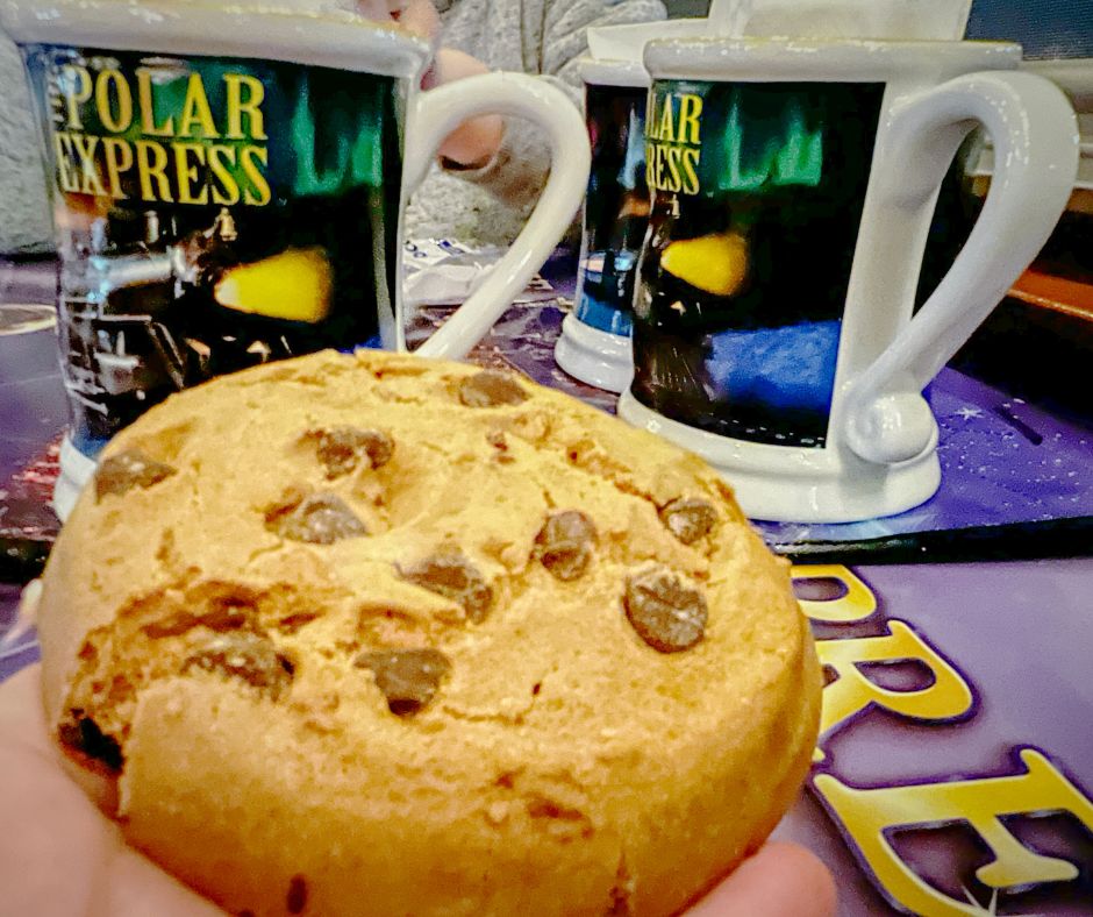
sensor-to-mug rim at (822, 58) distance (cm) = 30.5
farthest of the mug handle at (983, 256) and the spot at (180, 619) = mug handle at (983, 256)
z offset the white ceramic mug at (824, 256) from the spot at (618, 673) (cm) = 9.9
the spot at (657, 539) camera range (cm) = 24.3
